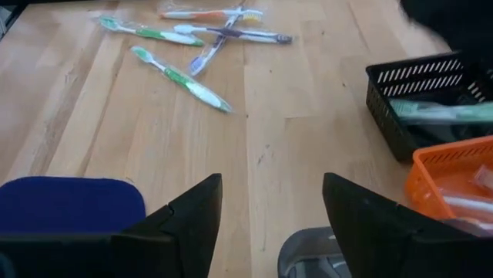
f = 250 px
In the left-right direction, the toothbrush near (199, 91) is displaced from the claw by 76 mm to the left.
Right now, the black basket near (432, 78) is 296 mm from the gripper tips.
I need to move sideways to line up with the orange basket near (447, 162), and the move is 178 mm to the right.
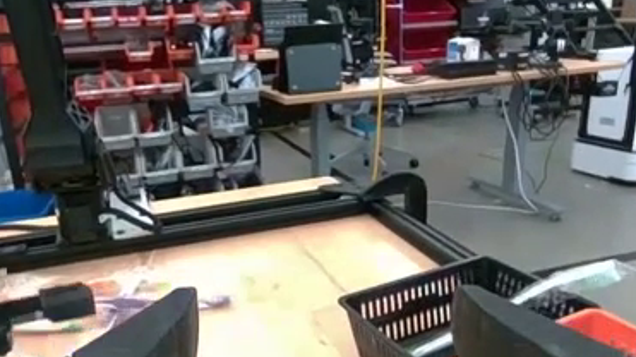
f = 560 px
In the left-right direction, the orange basket near (597, 323) is displaced from the claw by 211 mm to the right.
Right now, the black basket near (398, 313) is 356 mm from the gripper tips.
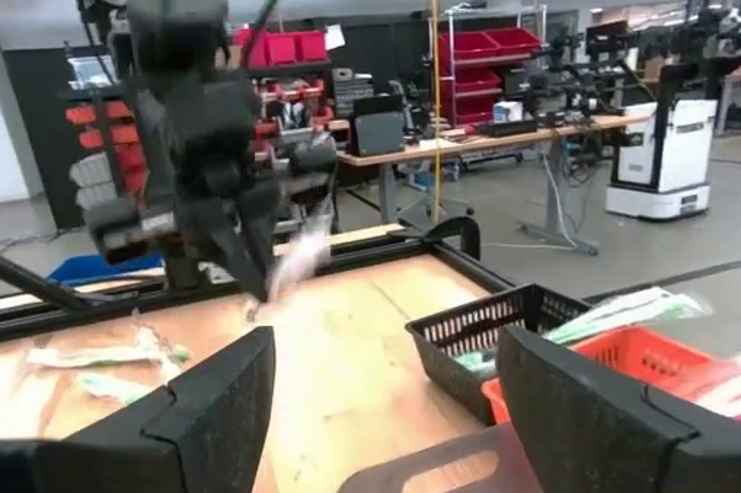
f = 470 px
In the left-right direction, the black basket near (457, 332) is displaced from the claw by 99 mm to the right.
Right now, the orange basket near (629, 349) is 339 mm from the gripper tips.
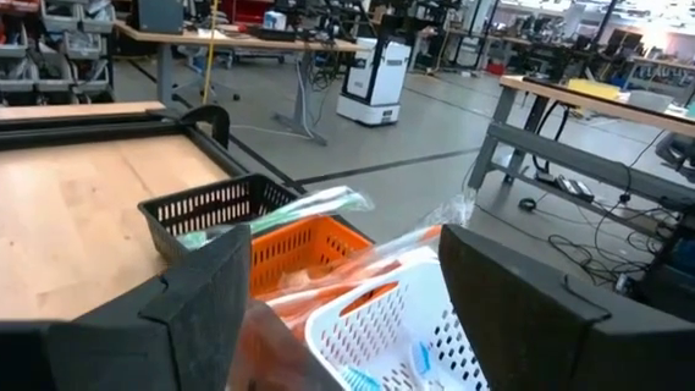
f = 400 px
In the left-right direction, the black basket near (235, 200) is displaced from the claw by 93 mm to the left.
Right now, the orange basket near (316, 240) is 299 mm from the gripper tips.
